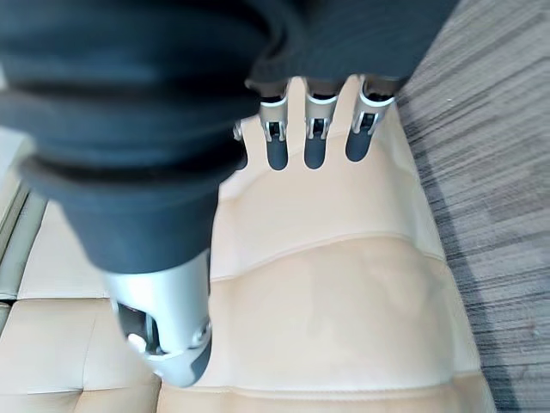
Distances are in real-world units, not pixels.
how far apart the spot at column 378, row 198 and the spot at column 393, row 264
0.101 m.
Which sits in front relative to the camera, the spot at column 393, row 264 or the spot at column 280, row 210?
The spot at column 393, row 264.
Give me the range from the camera to the spot at column 287, row 88.
0.123 m.
Depth of the spot at column 123, row 298 from the viewer?
0.051 m.
